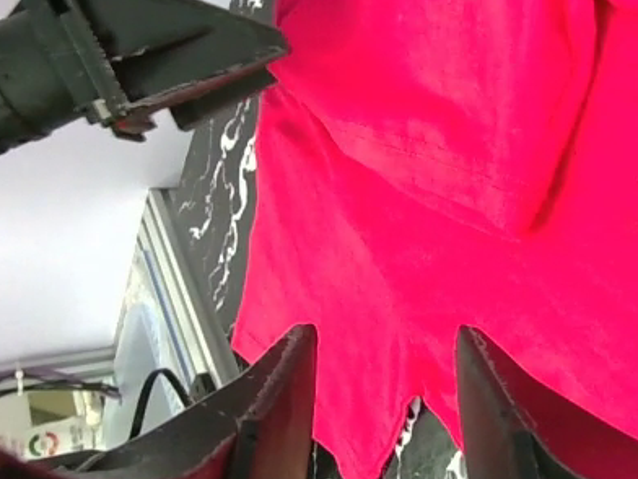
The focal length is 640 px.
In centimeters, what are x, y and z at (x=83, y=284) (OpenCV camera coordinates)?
(-26.2, 5.1, 74.8)

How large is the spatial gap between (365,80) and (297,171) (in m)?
0.094

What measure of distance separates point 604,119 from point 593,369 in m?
0.091

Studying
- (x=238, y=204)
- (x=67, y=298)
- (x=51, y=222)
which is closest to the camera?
(x=238, y=204)

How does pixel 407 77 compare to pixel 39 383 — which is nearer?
pixel 407 77

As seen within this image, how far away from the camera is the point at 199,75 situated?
0.303 meters

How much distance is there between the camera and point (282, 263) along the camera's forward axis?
16.98 inches

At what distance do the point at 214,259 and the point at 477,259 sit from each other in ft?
1.014

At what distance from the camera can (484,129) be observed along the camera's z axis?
0.259 metres

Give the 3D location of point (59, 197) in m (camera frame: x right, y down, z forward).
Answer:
(-0.245, -0.039, 0.638)

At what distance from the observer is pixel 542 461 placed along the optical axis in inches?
2.69

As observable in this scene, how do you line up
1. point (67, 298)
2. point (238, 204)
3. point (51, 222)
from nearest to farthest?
point (238, 204) → point (51, 222) → point (67, 298)

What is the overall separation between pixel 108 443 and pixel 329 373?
626 mm

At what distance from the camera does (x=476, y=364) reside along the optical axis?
0.367 ft

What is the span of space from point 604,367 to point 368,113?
16.5 centimetres

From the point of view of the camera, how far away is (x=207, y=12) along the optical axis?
0.301 m

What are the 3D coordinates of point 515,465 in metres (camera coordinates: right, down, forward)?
(0.023, 0.027, 0.073)

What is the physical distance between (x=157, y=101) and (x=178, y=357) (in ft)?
1.232

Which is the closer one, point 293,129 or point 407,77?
point 407,77

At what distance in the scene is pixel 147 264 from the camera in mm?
698

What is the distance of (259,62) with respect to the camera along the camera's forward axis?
0.308 m

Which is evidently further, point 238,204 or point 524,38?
point 238,204

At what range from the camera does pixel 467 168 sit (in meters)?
0.266
